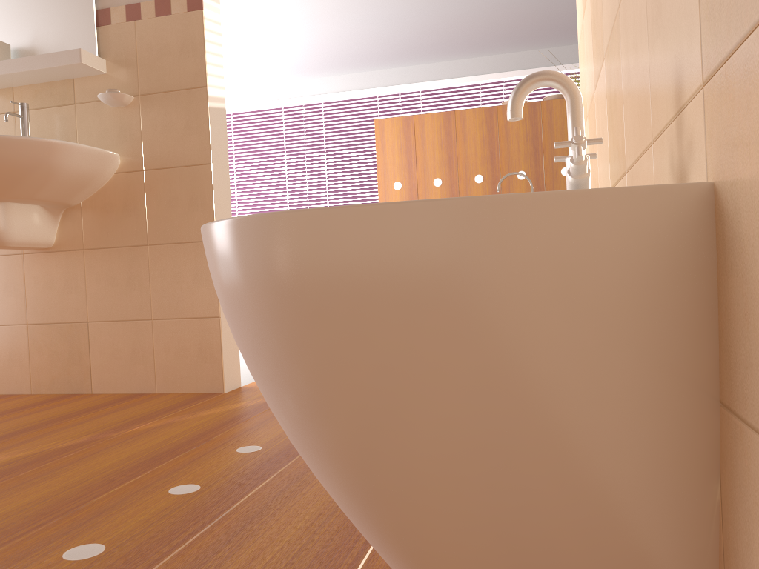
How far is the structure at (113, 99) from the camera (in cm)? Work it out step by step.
Opposite edges: (99, 93), (128, 104)
Actual size ≈ 10.9 cm
Size in pixels = sqrt((128 - 99)^2 + (104 - 93)^2) = 31 px
Focal length ≈ 660 px
Depth = focal length * actual size / size in pixels = 660 * 10.9 / 31 = 232.1 cm
